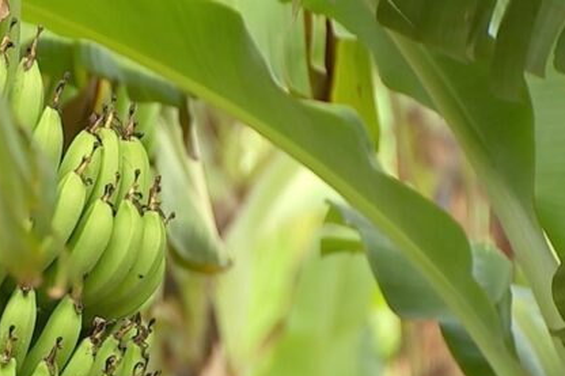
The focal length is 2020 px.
Determine whether the green banana at (140,268) is positioned farther from the camera than pixel (454,95). Reply YES or NO.
NO.
Estimate the true distance between the green banana at (140,268) and pixel (232,91). Tell me briefly.
Close to 0.54 metres.
Tell me: pixel (49,345) or pixel (18,257), which is nearer the camera? Tell me briefly.
Pixel (18,257), it seems.
Less than 2 metres between the lens and pixel (232,91)? Reply YES or NO.
NO.
If you stretched a string from pixel (18,257) straight to pixel (49,345), how long would it be? Tell me briefly.
About 0.60 metres.
